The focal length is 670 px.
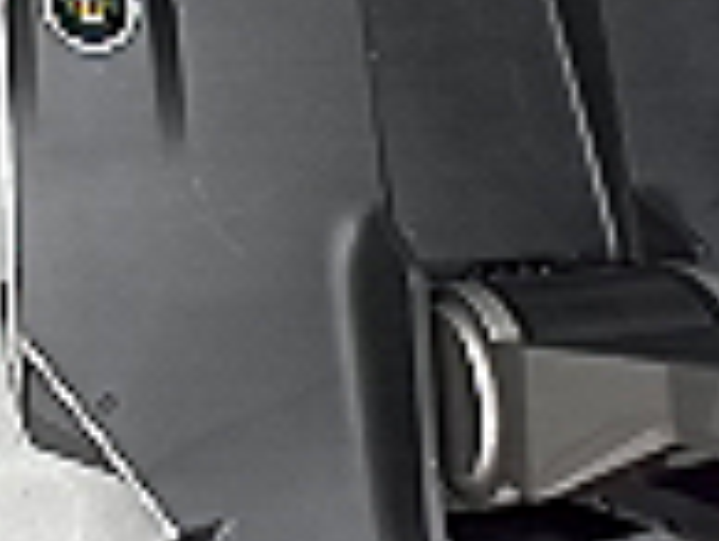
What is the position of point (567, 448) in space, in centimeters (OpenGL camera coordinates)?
(9.8, -8.5, -32.8)

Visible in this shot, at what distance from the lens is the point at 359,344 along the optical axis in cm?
41.1

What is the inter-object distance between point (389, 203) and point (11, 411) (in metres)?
0.468

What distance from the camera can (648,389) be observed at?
0.291m

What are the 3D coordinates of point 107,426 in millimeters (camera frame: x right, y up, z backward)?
(-144, -89, -380)

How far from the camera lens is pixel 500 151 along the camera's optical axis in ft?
1.671

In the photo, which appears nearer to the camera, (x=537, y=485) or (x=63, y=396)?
(x=537, y=485)

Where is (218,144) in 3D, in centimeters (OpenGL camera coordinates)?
(-8.8, 7.9, -41.3)

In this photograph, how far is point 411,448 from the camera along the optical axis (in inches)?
15.70

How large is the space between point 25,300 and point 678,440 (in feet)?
1.109

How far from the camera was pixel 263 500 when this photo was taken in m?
0.390

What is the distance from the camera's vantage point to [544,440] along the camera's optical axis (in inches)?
13.24

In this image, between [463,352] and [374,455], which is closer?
[463,352]

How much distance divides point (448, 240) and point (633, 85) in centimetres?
18.8

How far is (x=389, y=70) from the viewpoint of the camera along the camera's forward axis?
495 millimetres

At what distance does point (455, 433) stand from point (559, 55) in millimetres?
327

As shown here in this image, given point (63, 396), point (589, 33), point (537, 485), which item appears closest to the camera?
point (537, 485)

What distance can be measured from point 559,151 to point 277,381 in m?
0.283

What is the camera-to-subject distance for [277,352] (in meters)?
0.404

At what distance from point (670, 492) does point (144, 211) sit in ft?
1.045

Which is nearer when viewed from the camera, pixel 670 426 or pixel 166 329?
pixel 670 426

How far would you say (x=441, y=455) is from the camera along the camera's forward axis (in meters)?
0.394

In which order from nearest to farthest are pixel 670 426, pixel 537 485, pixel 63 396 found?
pixel 670 426
pixel 537 485
pixel 63 396
